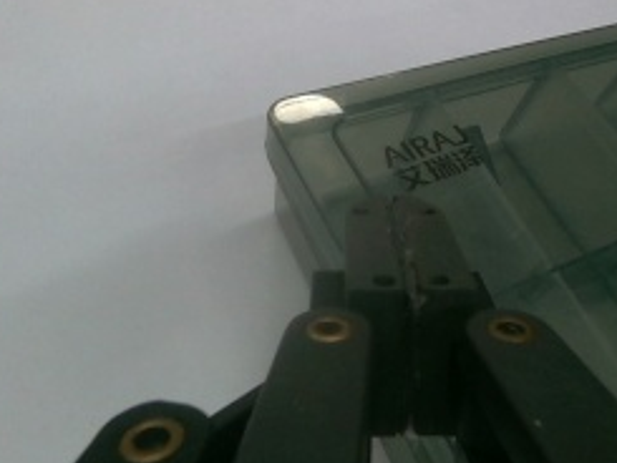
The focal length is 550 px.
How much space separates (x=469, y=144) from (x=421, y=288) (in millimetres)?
83

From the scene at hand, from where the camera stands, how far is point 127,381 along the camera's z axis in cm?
15.1

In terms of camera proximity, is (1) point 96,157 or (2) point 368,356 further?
(1) point 96,157

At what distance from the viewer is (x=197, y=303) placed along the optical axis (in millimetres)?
165

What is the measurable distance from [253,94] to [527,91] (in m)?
0.100

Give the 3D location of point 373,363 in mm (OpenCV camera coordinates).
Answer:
(8, 17, 70)

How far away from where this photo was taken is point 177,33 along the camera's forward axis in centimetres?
21.8

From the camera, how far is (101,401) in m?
0.148

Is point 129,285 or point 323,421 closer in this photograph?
point 323,421

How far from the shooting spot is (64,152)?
18.4cm

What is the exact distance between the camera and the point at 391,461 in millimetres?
136

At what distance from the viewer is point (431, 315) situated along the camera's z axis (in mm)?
77

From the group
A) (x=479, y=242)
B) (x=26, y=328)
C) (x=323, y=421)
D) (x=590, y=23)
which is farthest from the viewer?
(x=590, y=23)

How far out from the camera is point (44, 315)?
0.517 ft

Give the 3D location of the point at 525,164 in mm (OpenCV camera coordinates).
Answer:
(81, -25, 200)

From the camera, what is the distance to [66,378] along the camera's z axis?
0.150m

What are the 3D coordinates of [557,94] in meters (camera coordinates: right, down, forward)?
(0.084, -0.046, 0.178)

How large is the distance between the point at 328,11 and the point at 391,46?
0.033 m

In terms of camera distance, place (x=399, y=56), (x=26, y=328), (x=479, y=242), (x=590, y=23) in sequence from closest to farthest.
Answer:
(x=479, y=242) → (x=26, y=328) → (x=399, y=56) → (x=590, y=23)

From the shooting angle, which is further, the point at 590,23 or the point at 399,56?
the point at 590,23

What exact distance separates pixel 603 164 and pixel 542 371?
0.132 meters

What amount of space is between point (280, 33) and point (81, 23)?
0.078 metres

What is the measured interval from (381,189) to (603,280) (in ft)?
0.318
